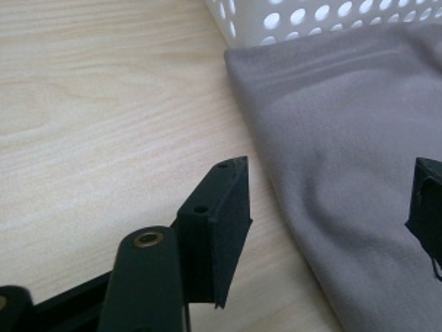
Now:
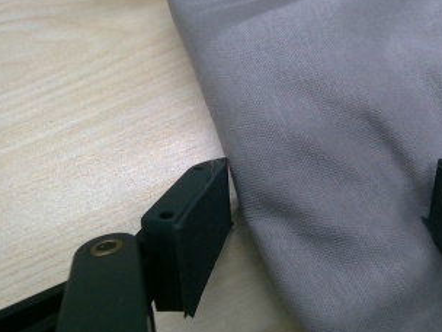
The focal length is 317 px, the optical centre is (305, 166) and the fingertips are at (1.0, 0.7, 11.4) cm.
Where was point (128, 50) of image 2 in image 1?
[191, 95]
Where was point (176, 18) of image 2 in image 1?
[235, 82]
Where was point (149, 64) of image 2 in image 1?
[207, 108]
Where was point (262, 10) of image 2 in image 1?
[300, 86]
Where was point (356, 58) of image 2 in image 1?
[360, 119]
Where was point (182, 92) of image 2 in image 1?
[233, 130]
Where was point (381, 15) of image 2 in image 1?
[374, 92]
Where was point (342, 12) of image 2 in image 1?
[350, 89]
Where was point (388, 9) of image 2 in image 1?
[379, 89]
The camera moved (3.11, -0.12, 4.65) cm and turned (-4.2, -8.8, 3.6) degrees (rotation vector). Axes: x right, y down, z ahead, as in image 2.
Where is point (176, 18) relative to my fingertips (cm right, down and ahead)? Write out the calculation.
Same point in image 1: (235, 82)
Lens distortion: small
With the camera's turn undone = (235, 82) rotated by (4.2, 8.8, -3.6) degrees = (278, 62)
Disparity in x = 278 - 176 = 102 px
Pixels from centre = 278 - 305 = -27 px
Depth = (focal length · move right - pixels from centre · move ahead) / disparity = (317 · 3.11 - (-27) · 4.65) / 102 = (985.87 - (-125.55)) / 102 = 1111.42 / 102 = 10.9 cm
Right of the camera = (x - centre x) · depth / focal length = (176 - 305) · 10.9 / 317 = -4.4 cm
Down from the camera = (y - centre y) · depth / focal length = (18 - 166) · 10.9 / 317 = -5.1 cm
Offset = (right, down, depth) - fingertips = (-4.4, -5.1, 10.9) - (1.0, 0.7, 11.4) = (-5.4, -5.8, -0.5) cm
Between the fingers? no
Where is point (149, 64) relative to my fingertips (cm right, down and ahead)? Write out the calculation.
Same point in image 1: (207, 108)
Lens distortion: small
With the camera's turn undone = (207, 108) rotated by (4.2, 8.8, -3.6) degrees = (253, 91)
Disparity in x = 253 - 149 = 104 px
Pixels from centre = 253 - 305 = -52 px
Depth = (focal length · move right - pixels from centre · move ahead) / disparity = (317 · 3.11 - (-52) · 4.65) / 104 = (985.87 - (-241.8)) / 104 = 1227.67 / 104 = 11.8 cm
Right of the camera = (x - centre x) · depth / focal length = (149 - 305) · 11.8 / 317 = -5.8 cm
Down from the camera = (y - centre y) · depth / focal length = (64 - 166) · 11.8 / 317 = -3.8 cm
Offset = (right, down, depth) - fingertips = (-5.8, -3.8, 11.8) - (1.0, 0.7, 11.4) = (-6.8, -4.5, 0.4) cm
Between the fingers? no
